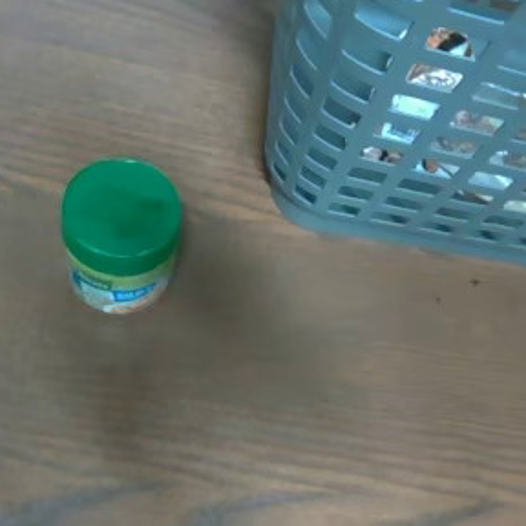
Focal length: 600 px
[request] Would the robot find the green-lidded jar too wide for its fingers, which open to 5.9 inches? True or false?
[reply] false
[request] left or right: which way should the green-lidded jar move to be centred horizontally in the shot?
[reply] right
